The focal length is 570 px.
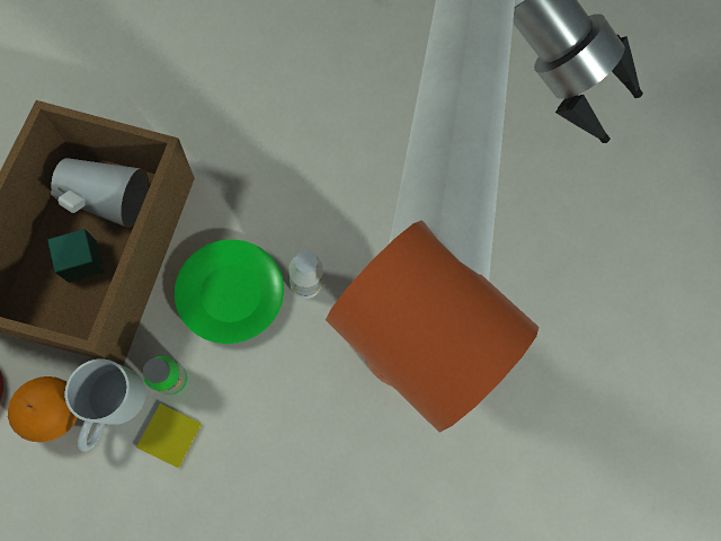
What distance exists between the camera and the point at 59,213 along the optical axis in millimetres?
834

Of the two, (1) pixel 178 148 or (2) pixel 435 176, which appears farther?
(1) pixel 178 148

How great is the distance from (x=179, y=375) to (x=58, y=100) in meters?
0.50

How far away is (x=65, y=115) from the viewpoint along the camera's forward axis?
0.76 metres

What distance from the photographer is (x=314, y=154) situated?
908 millimetres

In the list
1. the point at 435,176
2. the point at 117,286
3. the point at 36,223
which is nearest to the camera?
the point at 435,176

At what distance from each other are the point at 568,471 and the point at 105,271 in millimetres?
716

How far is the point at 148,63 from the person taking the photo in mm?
929

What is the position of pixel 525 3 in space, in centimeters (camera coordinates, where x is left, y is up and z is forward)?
(-16.8, 27.1, 58.2)

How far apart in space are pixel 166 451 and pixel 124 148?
42.7 cm

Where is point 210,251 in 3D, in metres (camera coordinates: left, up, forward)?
(0.220, 0.027, 0.826)

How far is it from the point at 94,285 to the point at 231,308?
199mm

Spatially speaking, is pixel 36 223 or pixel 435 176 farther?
pixel 36 223

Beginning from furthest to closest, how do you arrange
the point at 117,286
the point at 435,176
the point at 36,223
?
the point at 36,223
the point at 117,286
the point at 435,176

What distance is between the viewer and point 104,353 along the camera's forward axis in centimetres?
70.2

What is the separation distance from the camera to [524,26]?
1.979ft

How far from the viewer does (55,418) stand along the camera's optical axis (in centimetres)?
69.2

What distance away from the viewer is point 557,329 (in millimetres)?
859

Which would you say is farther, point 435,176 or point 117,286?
point 117,286

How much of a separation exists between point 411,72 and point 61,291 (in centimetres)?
65.4

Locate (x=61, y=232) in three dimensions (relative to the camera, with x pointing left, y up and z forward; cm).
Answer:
(44.0, 5.5, 82.6)

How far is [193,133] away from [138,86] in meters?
0.13

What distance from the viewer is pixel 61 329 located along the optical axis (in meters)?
0.79
